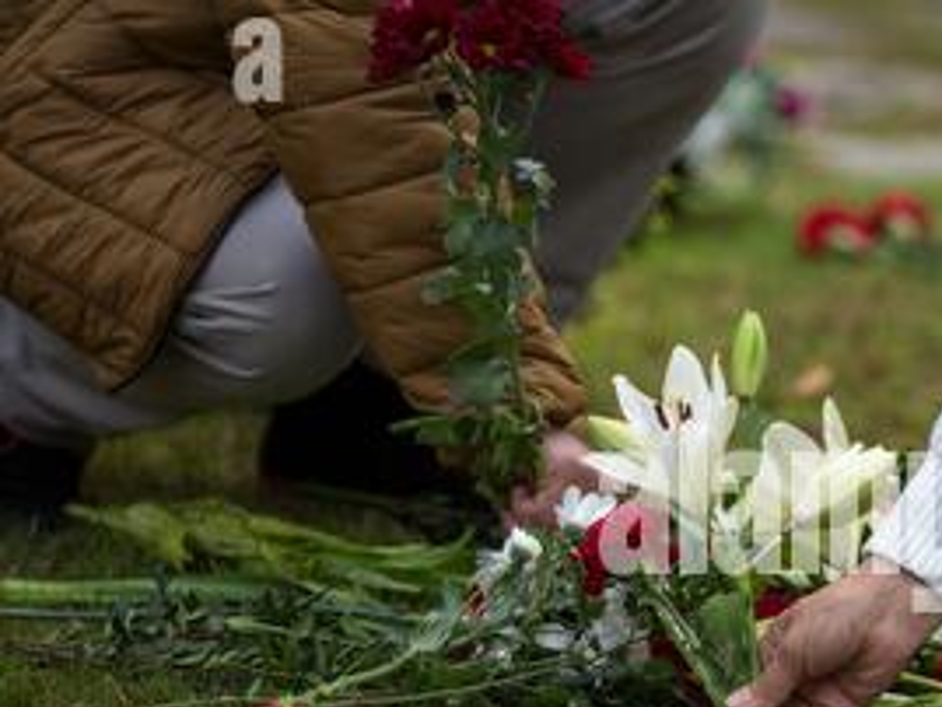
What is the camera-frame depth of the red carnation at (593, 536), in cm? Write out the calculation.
Edges: (579, 565), (674, 522)
True size across the view ≈ 6.0 cm
Apparent size = √((674 - 579)² + (565 - 522)²) = 104 px
Focal length ≈ 3470 px
Distance from the camera = focal length · true size / apparent size = 3470 · 6.0 / 104 = 200.2 cm
